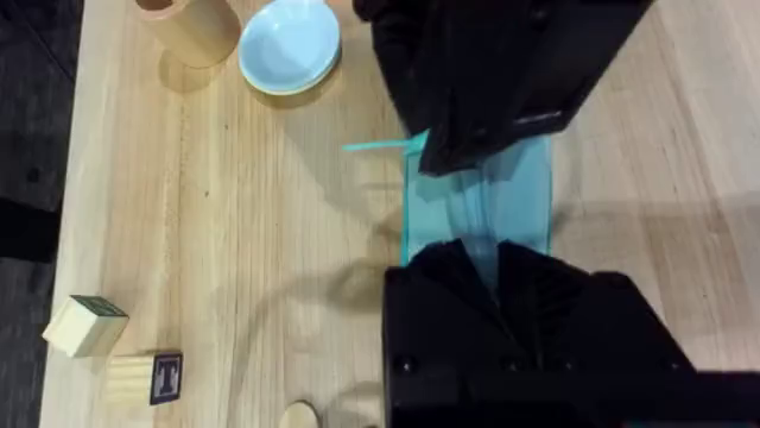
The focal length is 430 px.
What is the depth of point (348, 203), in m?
0.30
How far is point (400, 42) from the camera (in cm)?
17.8
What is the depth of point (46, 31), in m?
1.58
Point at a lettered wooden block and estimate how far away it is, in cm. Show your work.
Location: (88, 322)
Endpoints: (59, 310), (113, 344)
Size in the image = √((113 − 59)² + (344 − 310)²) = 64 px
True size ≈ 4.0 cm
Distance = focal length × true size / size in the image = 430 × 4.0 / 64 = 26.9 cm
